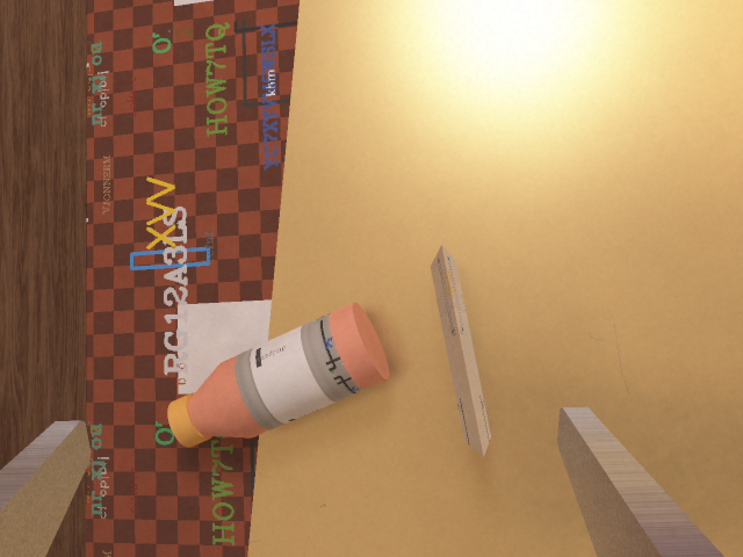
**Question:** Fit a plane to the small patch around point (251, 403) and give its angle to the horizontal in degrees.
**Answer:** 17°.

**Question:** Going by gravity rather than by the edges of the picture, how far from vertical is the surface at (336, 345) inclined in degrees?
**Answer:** 82°.

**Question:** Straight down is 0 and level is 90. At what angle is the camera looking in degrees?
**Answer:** 13°.

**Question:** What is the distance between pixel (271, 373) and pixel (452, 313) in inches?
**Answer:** 4.3 inches.

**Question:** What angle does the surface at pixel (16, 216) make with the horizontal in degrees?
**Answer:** 90°.

